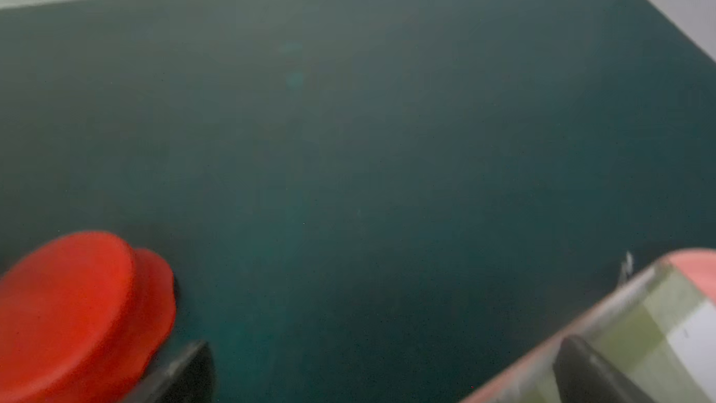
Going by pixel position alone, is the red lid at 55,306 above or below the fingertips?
above

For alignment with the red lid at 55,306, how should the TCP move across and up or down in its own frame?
130 mm left, then 22 mm down

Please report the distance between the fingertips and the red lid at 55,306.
137 mm

